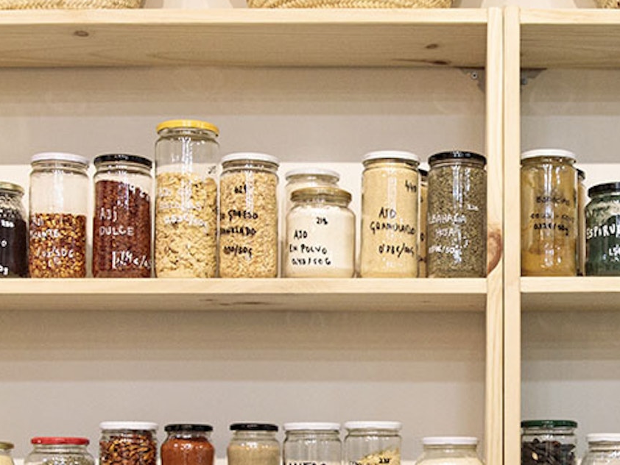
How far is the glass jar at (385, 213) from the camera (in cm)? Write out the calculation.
Edge pixels: (392, 150), (387, 278)
True size ≈ 16.7 cm
Size in pixels = √((392 − 387)² + (278 − 150)²) = 128 px
Focal length ≈ 1430 px
Distance = focal length × true size ÷ size in pixels = 1430 × 16.7 ÷ 128 = 186.6 cm
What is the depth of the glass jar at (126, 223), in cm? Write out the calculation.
Edge pixels: (123, 153), (121, 277)
True size ≈ 16.1 cm
Size in pixels = √((123 − 121)² + (277 − 153)²) = 124 px
Distance = focal length × true size ÷ size in pixels = 1430 × 16.1 ÷ 124 = 185.7 cm
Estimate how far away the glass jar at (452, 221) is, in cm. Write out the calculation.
Edge pixels: (456, 150), (456, 278)
True size ≈ 16.7 cm
Size in pixels = 278 − 150 = 128 px
Distance = focal length × true size ÷ size in pixels = 1430 × 16.7 ÷ 128 = 186.6 cm
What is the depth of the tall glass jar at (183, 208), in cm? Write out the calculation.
Edge pixels: (189, 119), (187, 278)
True size ≈ 20.7 cm
Size in pixels = √((189 − 187)² + (278 − 119)²) = 159 px
Distance = focal length × true size ÷ size in pixels = 1430 × 20.7 ÷ 159 = 186.2 cm
